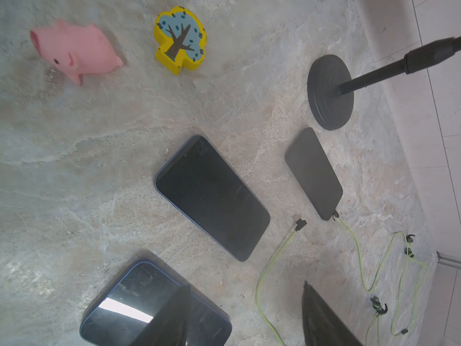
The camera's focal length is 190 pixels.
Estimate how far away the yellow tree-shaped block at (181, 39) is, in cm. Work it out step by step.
True size ≈ 4.7 cm
Edges: (157, 41), (206, 38)
Size in pixels = sqrt((206 - 157)^2 + (41 - 38)^2) = 49 px
Distance from the camera = focal length * true size / size in pixels = 190 * 4.7 / 49 = 18.2 cm
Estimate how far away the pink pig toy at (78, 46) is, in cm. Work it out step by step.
True size ≈ 4.0 cm
Edges: (52, 64), (101, 31)
Size in pixels = sqrt((101 - 52)^2 + (64 - 31)^2) = 59 px
Distance from the camera = focal length * true size / size in pixels = 190 * 4.0 / 59 = 12.9 cm
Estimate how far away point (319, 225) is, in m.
0.327
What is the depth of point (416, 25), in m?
0.390
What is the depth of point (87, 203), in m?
0.159
